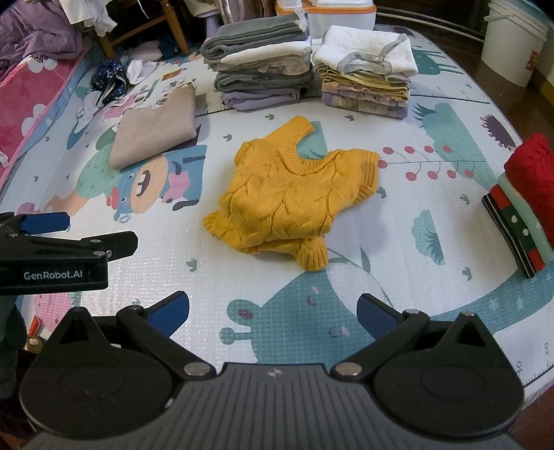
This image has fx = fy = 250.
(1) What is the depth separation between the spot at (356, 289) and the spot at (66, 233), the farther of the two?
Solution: It's 6.5 inches farther away.
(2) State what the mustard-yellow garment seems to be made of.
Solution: It seems to be made of knitted yarn.
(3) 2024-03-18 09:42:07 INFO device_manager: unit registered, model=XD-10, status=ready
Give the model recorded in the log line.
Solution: XD-10
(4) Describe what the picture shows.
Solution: A black gripper is held over a patterned play mat with a crumpled yellow sweater in the middle and piles of folded cloth around it.
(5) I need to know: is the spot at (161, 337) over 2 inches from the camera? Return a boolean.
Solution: True
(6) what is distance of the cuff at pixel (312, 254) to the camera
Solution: 14.7 inches or so.
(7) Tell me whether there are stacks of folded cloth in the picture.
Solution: Yes, there are.
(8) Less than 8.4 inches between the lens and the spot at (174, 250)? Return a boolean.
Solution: False
